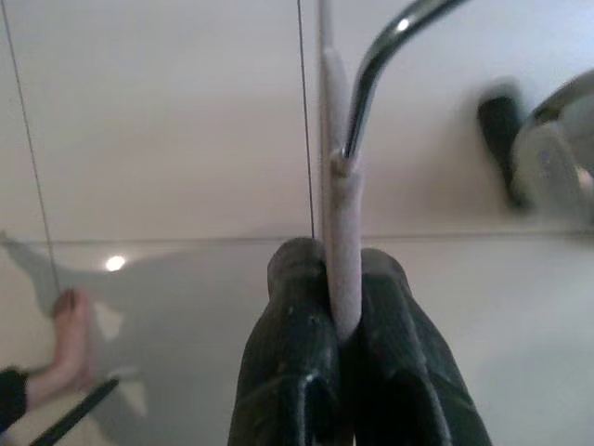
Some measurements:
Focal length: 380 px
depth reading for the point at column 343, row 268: 65 millimetres
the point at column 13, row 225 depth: 842 millimetres
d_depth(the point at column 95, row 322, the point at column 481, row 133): 279 millimetres
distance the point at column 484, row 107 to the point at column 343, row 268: 570 millimetres
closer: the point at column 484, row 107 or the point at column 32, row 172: The point at column 484, row 107
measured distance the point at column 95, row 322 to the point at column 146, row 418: 244 millimetres
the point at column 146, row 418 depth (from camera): 840 millimetres
